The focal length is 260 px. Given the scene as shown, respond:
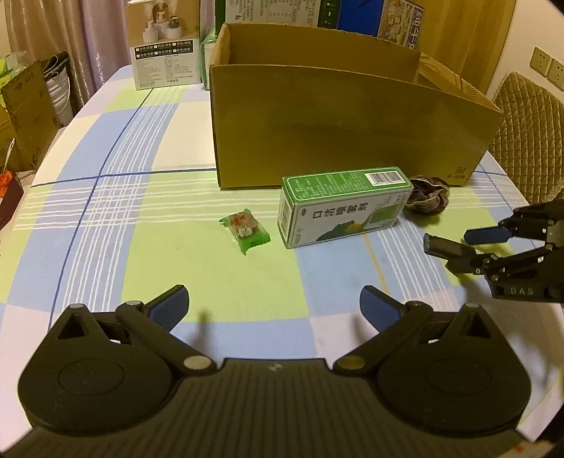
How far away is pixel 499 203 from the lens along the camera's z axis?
299 millimetres

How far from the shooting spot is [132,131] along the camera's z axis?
1.064 ft

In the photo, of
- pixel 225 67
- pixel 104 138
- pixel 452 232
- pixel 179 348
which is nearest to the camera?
pixel 179 348

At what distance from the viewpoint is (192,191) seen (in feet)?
0.850

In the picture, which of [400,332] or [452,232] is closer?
[400,332]

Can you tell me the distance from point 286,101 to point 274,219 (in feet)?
0.350

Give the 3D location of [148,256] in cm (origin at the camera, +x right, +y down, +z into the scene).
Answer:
(-11.0, 2.8, 20.8)

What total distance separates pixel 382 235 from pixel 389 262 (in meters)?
0.032

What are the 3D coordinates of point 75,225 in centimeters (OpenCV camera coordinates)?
(-21.0, 0.2, 21.8)

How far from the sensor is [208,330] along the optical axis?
0.174m

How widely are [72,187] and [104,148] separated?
0.078 metres

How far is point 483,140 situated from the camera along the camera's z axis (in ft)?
0.779

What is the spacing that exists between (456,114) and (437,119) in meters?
0.026

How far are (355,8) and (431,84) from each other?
0.679 ft

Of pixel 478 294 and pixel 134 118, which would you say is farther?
pixel 134 118

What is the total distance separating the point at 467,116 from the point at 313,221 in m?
0.211

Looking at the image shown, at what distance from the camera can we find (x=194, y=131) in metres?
0.327

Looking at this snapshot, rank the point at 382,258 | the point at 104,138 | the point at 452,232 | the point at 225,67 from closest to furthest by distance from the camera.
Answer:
the point at 225,67 → the point at 382,258 → the point at 452,232 → the point at 104,138

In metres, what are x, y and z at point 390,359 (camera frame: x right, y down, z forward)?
(0.030, 0.036, 0.058)

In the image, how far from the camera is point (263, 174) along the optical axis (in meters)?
0.253

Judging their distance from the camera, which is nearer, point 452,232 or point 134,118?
point 452,232

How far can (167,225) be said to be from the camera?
230 mm

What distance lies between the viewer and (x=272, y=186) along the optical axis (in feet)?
0.894
